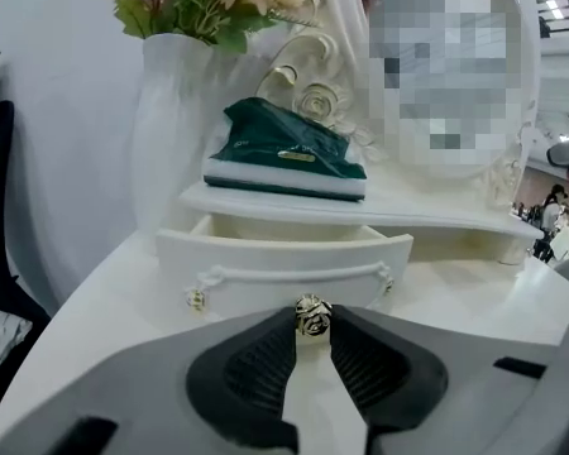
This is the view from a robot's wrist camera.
### What's the distance to point (167,76) from the camera position, in centimeters? Answer in JSON.
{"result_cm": 14.0}

### Judging from the image, how far is the small rose-shaped knob at (312,316) from the white vase at (173,121), in centimeters? Answer in JSON.
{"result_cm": 20.7}

### Depth of the drawer at (287,263) from the viewer, in centimeters? Answer in JSON.
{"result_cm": 11.2}

### From the camera's point of view, is the small rose-shaped knob at (312,316) or the dark green box at (287,152) farther away? Answer in JSON.
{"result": "dark green box"}

### Range to point (267,267), in centimeters? Answer in JSON.
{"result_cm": 11.3}

### Is it the case that point (152,185) lies farther from the camera than point (333,253)? Answer in JSON.
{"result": true}

### nearer the camera? point (401,192) or the white vase at (173,121)
Answer in JSON.
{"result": "white vase at (173,121)"}

